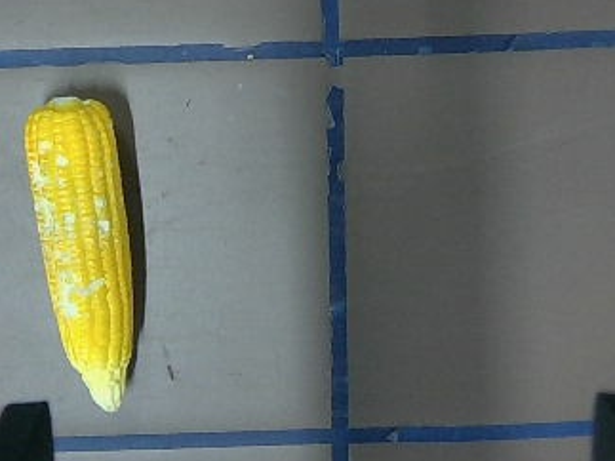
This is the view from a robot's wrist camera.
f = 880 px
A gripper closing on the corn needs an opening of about 5 centimetres.
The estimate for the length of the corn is 19 centimetres.
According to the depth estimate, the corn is 47 centimetres from the camera.
